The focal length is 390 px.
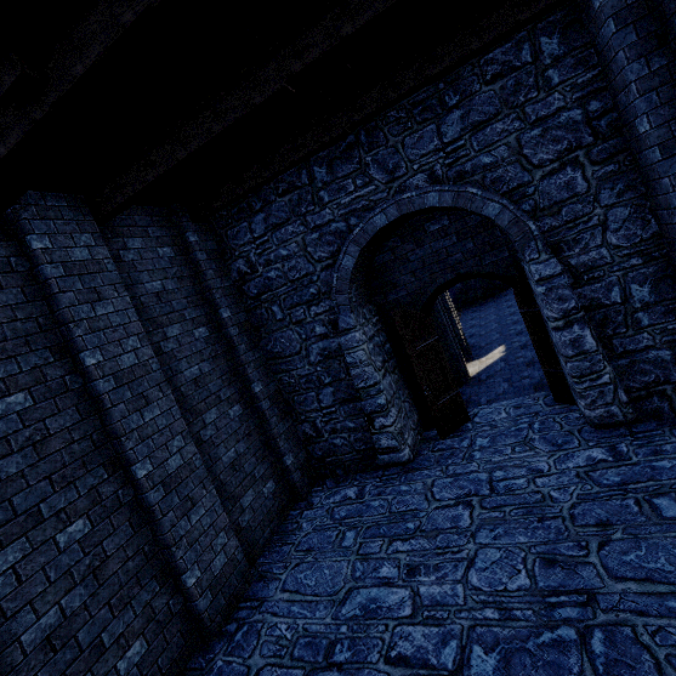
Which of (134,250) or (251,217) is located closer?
(134,250)

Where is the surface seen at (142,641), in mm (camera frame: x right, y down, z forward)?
(-2189, 3364, 4404)

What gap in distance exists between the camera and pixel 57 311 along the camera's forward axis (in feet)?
14.6

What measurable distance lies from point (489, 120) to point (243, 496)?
6811 mm

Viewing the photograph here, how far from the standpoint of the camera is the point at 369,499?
6686mm

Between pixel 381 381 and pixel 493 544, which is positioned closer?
pixel 493 544

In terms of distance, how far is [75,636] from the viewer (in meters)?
3.86

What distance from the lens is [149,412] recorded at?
5.07 m

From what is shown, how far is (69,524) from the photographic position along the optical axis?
4067 millimetres

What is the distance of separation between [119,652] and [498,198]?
7.19 m

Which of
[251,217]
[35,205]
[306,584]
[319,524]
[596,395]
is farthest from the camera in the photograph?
[251,217]

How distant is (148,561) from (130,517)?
575 mm

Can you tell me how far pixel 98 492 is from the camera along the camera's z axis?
442 centimetres

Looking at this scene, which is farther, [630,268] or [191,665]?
[630,268]

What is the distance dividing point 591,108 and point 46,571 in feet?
26.9

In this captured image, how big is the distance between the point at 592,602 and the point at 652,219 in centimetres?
456

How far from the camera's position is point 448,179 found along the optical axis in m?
5.82

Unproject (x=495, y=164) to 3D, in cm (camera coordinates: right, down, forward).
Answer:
(225, -251, 558)

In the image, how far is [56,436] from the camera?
13.7 feet

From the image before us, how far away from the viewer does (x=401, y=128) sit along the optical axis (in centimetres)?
584

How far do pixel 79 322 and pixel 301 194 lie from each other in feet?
13.1

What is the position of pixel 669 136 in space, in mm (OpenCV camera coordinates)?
(3655, -2247, 4376)

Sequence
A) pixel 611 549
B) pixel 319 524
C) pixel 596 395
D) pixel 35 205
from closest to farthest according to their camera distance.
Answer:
1. pixel 611 549
2. pixel 35 205
3. pixel 596 395
4. pixel 319 524
